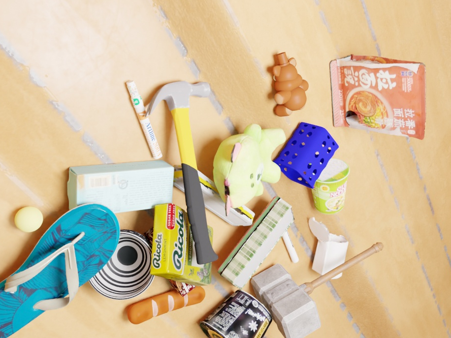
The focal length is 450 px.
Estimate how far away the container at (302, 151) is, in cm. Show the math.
Edges: (322, 126), (289, 179)
Physical size ~ 13.6 cm
Apparent size = sqrt((322 - 289)**2 + (179 - 126)**2) = 62 px
Distance = focal length * physical size / apparent size = 450 * 13.6 / 62 = 98.7 cm
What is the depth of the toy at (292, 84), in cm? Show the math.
Edges: (284, 52), (287, 116)
Physical size ~ 13.2 cm
Apparent size = sqrt((287 - 284)**2 + (116 - 52)**2) = 64 px
Distance = focal length * physical size / apparent size = 450 * 13.2 / 64 = 92.8 cm
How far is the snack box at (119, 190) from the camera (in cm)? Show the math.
Edges: (67, 192), (173, 184)
Physical size ~ 18.2 cm
Apparent size = sqrt((173 - 67)**2 + (192 - 184)**2) = 106 px
Distance = focal length * physical size / apparent size = 450 * 18.2 / 106 = 77.3 cm
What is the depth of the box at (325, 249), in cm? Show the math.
Edges: (314, 217), (318, 273)
Physical size ~ 13.9 cm
Apparent size = sqrt((318 - 314)**2 + (273 - 217)**2) = 56 px
Distance = focal length * physical size / apparent size = 450 * 13.9 / 56 = 111.7 cm
